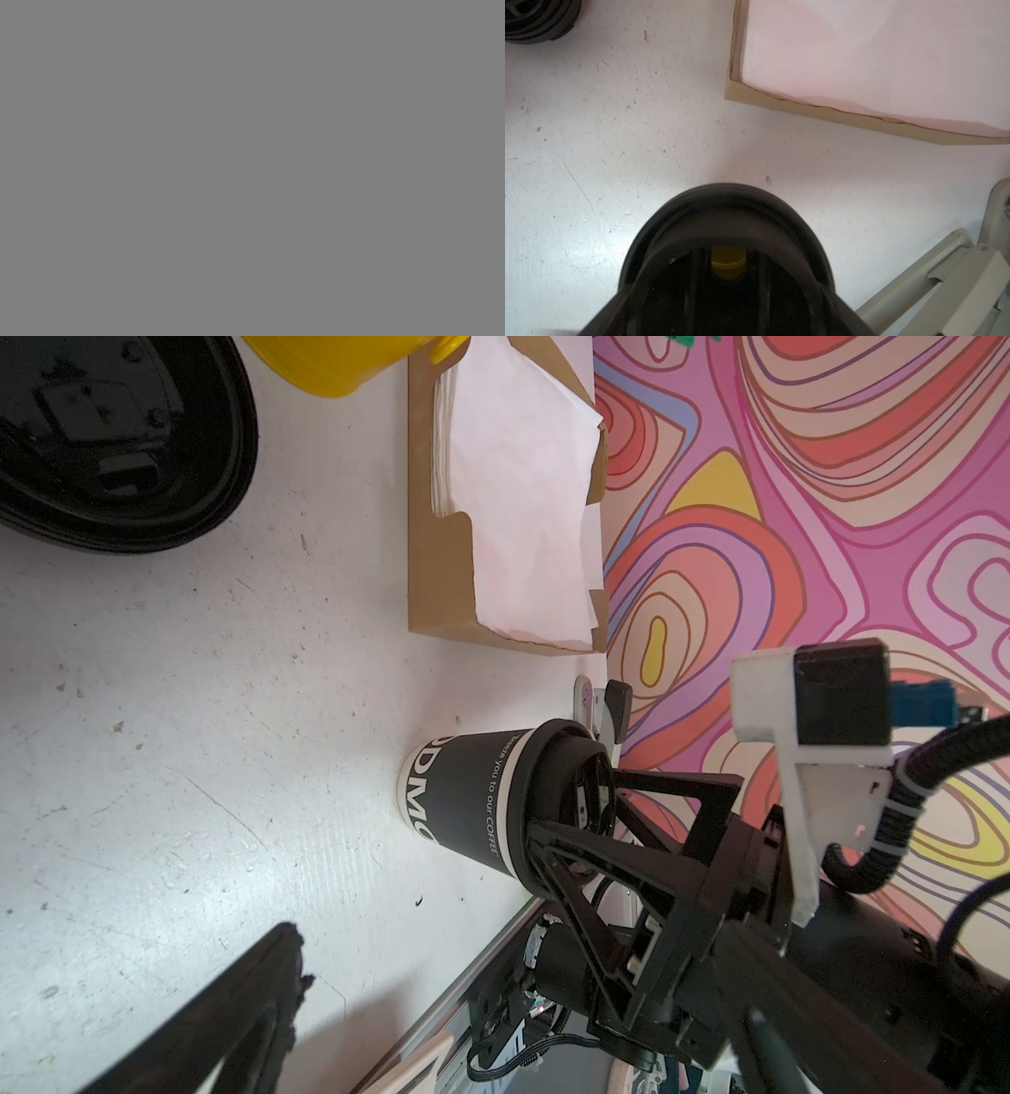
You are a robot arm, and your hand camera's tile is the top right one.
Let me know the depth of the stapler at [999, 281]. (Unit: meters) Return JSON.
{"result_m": 0.18}
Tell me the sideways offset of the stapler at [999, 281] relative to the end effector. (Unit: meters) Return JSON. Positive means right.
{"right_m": 0.22}
